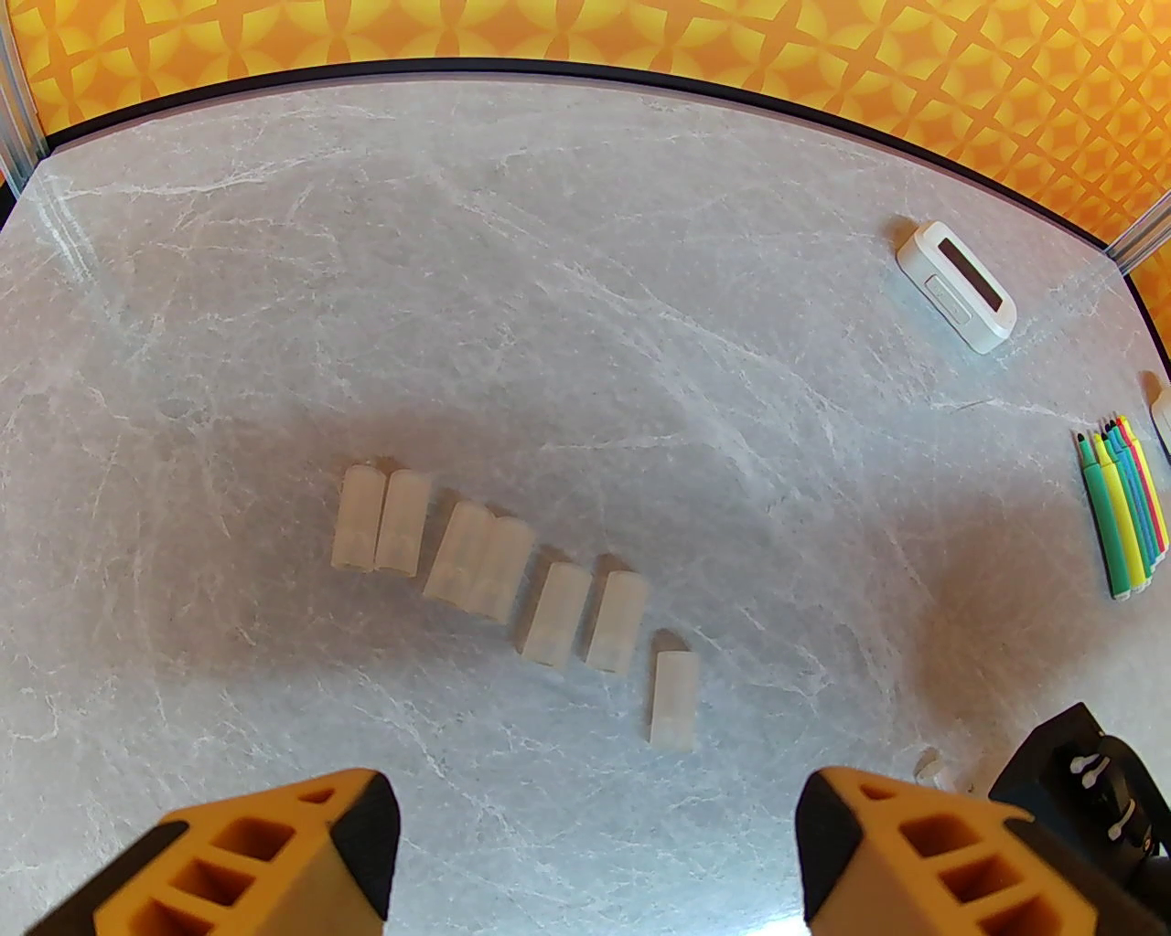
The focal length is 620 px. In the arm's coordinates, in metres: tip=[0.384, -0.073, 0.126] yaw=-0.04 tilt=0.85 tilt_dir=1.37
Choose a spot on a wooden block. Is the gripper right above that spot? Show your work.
Wooden block: at (363, 485)
Where the gripper would land: (493, 743)
Gap right in the image ≈ -0.050 m
Gap up in the image ≈ 0.089 m
Image right, in the arm's axes = (cos(yaw), sin(yaw)) = (cos(-0.04), sin(-0.04)) = (0.999, -0.040)
Image up, in the arm's axes = (-sin(yaw), cos(yaw)) = (0.040, 0.999)
Move = gap right × image right + gap up × image up = -0.050 × (0.999, -0.040) + 0.089 × (0.040, 0.999) = (-0.046, 0.091) m
New position = tip + move = (0.384, -0.073) + (-0.046, 0.091) = (0.338, 0.018) m
Length of the move = √((-0.046)² + 0.091²) = 0.102 m
Lined up (within 0.02 m)? 0.102 ≥ 0.02, so no
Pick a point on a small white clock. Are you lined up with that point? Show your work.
Small white clock: at (937, 261)
Where the gripper would land: (493, 743)
Gap right in the image ≈ 0.251 m
Gap up in the image ≈ 0.248 m
Image right, in the arm's axes = (cos(yaw), sin(yaw)) = (cos(-0.04), sin(-0.04)) = (0.999, -0.040)
Image up, in the arm's axes = (-sin(yaw), cos(yaw)) = (0.040, 0.999)
Move = gap right × image right + gap up × image up = 0.251 × (0.999, -0.040) + 0.248 × (0.040, 0.999) = (0.261, 0.238) m
New position = tip + move = (0.384, -0.073) + (0.261, 0.238) = (0.645, 0.165) m
Length of the move = √(0.261² + 0.238²) = 0.353 m
Lined up (within 0.02 m)? 0.353 ≥ 0.02, so no
